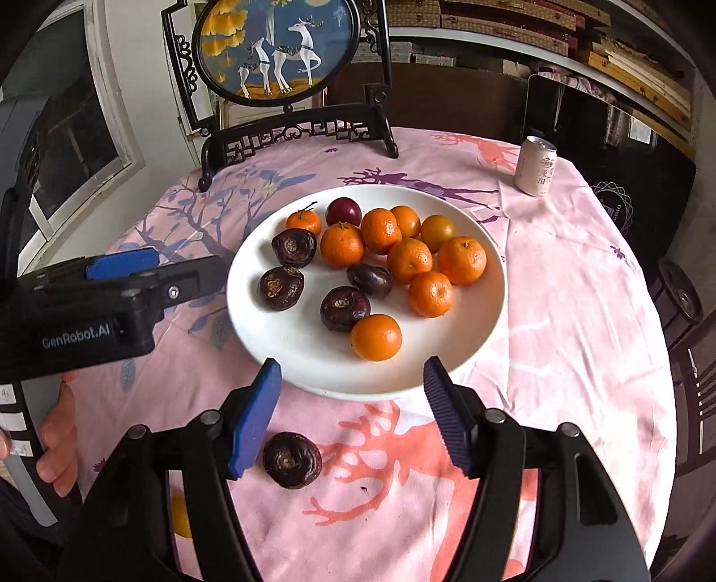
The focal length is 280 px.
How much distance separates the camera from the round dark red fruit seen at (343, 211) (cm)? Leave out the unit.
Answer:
28.7
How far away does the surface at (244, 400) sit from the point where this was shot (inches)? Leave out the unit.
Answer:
3.5
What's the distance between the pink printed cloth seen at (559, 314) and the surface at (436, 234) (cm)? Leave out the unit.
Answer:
15.2
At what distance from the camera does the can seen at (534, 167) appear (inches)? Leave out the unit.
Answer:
12.8
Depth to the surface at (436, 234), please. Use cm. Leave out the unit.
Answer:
25.8
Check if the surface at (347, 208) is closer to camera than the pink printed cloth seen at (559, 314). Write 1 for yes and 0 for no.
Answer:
0
